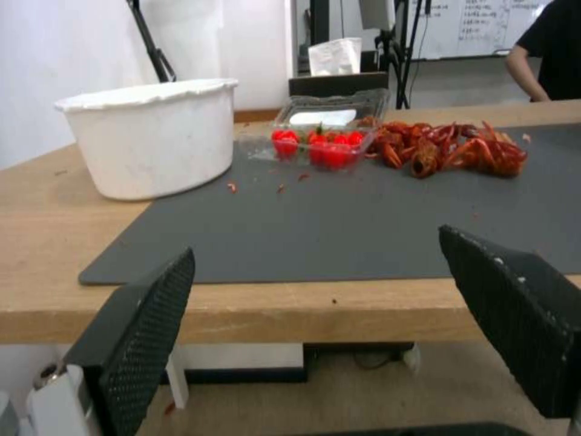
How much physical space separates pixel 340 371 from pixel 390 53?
1.578 m

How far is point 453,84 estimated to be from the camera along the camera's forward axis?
265.9 cm

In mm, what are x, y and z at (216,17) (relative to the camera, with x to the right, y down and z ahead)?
(-181, -383, 736)

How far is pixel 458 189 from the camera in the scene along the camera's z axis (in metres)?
0.315

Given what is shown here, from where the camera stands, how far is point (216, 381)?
113.1cm

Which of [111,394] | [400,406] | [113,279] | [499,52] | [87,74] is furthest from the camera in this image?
[499,52]

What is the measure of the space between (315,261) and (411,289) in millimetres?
71

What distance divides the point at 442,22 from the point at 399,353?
6.819 feet

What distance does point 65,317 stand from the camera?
20.6 cm

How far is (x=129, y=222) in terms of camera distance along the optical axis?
1.033 feet

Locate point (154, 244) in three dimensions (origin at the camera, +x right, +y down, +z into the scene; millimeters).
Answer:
(-124, 16, 271)

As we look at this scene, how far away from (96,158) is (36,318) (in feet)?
0.571

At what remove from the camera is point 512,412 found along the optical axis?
980 mm

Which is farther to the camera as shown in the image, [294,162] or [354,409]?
[354,409]

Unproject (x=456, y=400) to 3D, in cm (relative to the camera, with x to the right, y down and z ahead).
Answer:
(58.3, 47.0, 102.3)

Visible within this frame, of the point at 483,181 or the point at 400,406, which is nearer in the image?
the point at 483,181

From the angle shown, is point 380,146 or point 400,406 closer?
point 380,146

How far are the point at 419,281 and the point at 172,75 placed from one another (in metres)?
0.621

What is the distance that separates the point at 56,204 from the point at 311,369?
98.7 centimetres

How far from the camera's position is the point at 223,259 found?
0.794 feet

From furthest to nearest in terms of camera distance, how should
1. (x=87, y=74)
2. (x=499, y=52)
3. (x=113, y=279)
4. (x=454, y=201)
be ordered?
(x=499, y=52)
(x=87, y=74)
(x=454, y=201)
(x=113, y=279)

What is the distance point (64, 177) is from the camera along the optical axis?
1.499 ft

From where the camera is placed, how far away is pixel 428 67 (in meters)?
2.612
